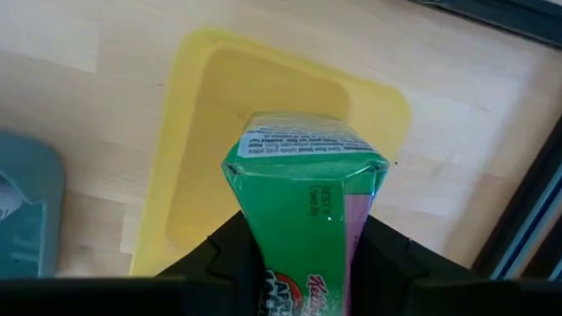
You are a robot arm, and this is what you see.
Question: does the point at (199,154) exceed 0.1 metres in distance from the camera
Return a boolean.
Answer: True

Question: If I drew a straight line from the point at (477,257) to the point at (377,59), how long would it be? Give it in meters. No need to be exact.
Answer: 0.21 metres.

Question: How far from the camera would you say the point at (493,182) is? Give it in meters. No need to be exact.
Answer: 0.27 metres.

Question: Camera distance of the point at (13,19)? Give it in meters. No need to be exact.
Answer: 0.19 metres.

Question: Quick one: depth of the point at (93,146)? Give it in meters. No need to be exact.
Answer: 0.23 metres.

